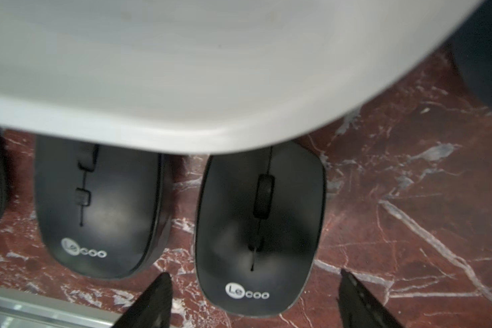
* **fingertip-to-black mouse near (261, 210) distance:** 29 mm
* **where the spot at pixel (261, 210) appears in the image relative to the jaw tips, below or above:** above
